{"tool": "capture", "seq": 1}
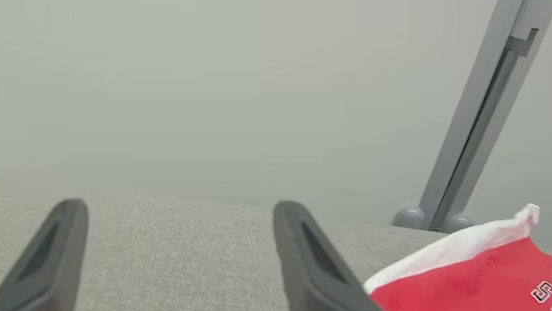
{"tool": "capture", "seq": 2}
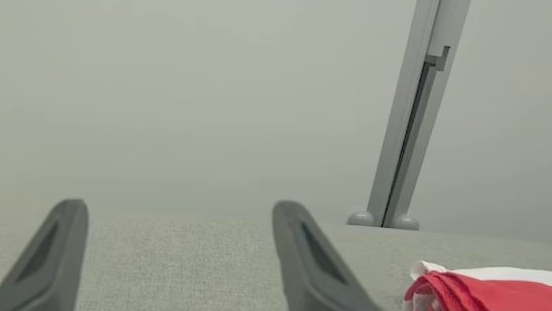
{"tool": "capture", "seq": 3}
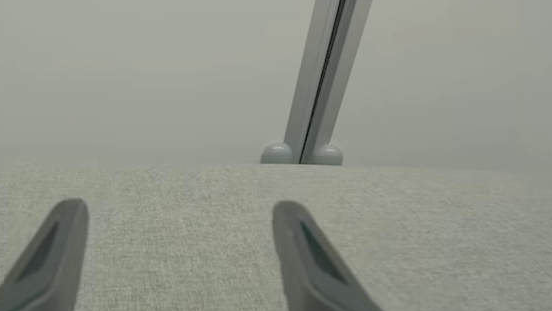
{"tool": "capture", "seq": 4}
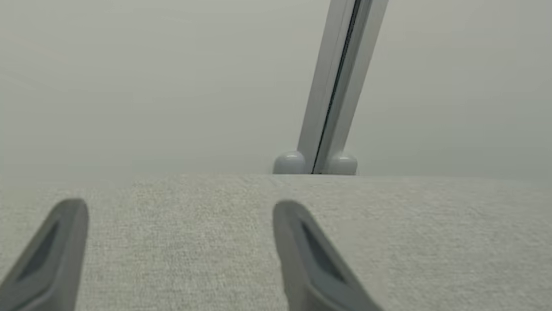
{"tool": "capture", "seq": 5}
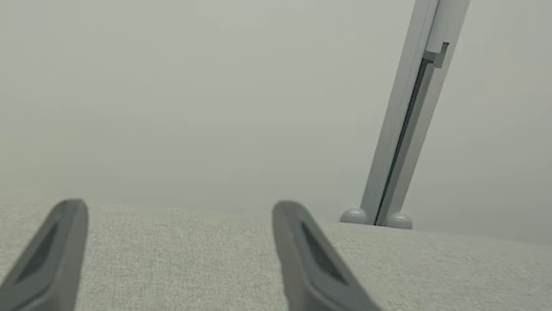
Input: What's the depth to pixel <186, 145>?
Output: 742 mm
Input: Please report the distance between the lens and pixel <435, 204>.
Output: 819 mm
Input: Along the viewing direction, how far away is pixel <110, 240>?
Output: 380 mm
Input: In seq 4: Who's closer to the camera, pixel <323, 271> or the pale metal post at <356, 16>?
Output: pixel <323, 271>
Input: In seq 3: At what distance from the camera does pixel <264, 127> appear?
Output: 638 mm
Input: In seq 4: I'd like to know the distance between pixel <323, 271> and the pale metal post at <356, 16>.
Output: 558 mm
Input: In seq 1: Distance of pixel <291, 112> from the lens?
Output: 682 mm
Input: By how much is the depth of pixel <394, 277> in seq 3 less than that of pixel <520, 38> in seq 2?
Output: 510 mm
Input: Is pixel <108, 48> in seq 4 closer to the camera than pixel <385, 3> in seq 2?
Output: yes
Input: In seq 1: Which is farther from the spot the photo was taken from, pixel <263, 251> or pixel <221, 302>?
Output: pixel <263, 251>
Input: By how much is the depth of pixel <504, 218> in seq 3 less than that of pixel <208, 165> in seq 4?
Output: 313 mm
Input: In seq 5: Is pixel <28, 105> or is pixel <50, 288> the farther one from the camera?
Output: pixel <28, 105>
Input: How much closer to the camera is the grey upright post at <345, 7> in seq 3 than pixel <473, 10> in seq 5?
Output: 105 mm
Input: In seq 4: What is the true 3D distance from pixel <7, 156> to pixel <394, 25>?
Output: 485 mm
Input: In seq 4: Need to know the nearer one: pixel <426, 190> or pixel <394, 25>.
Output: pixel <426, 190>
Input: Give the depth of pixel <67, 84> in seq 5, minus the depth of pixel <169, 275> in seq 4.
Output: 485 mm
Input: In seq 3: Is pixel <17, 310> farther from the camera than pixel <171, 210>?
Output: no
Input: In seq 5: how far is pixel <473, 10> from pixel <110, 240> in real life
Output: 574 mm
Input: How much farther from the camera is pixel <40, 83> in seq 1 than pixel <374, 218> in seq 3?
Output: 369 mm
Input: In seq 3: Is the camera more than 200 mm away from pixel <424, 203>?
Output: yes
